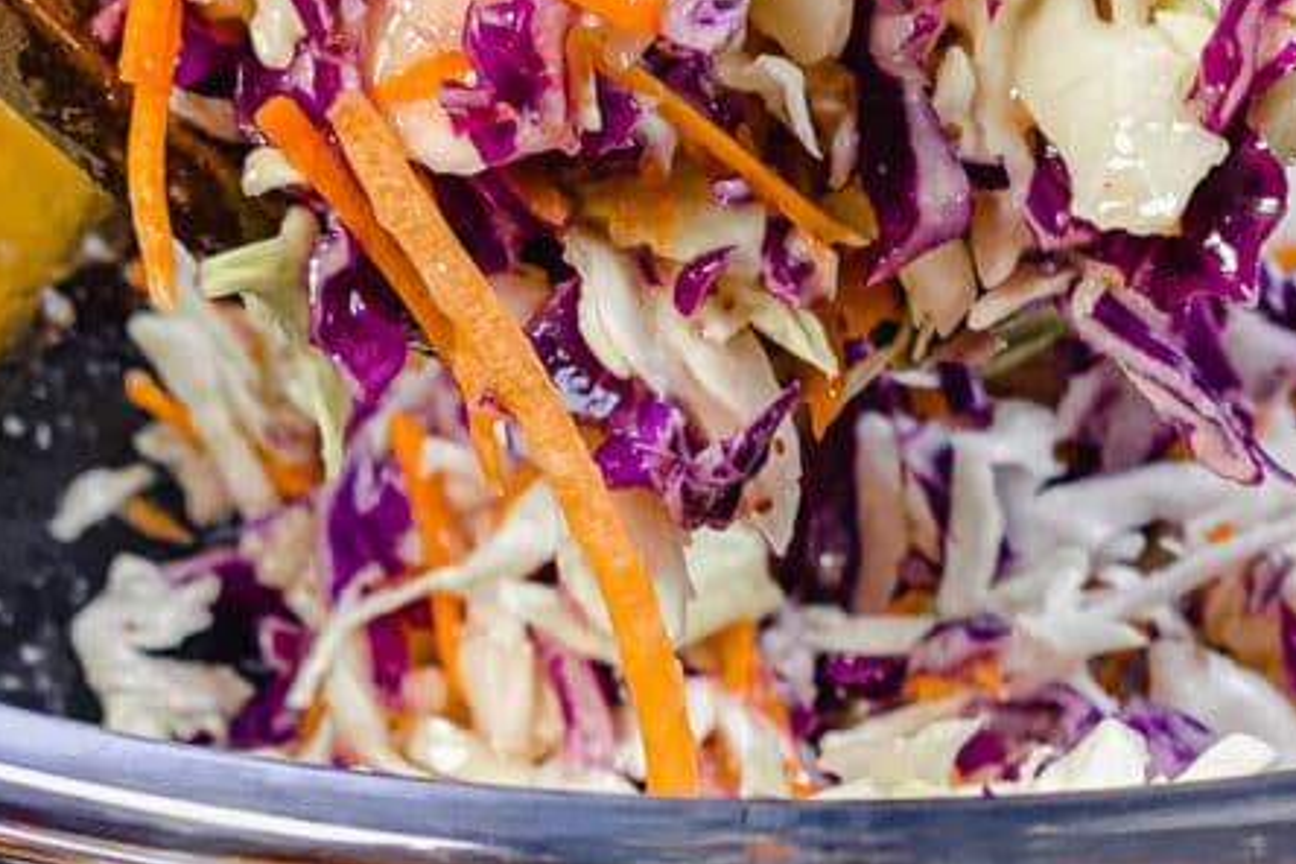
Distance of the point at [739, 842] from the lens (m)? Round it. 0.33 meters
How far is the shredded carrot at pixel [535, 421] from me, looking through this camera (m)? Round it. 0.40 meters
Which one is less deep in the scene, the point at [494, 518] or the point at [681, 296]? The point at [681, 296]
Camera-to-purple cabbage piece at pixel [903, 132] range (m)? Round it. 0.42 meters
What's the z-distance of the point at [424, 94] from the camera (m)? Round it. 0.40 meters
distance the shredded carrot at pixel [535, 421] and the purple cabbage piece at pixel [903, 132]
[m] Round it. 0.04 meters
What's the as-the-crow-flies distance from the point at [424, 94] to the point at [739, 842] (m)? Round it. 0.09 meters
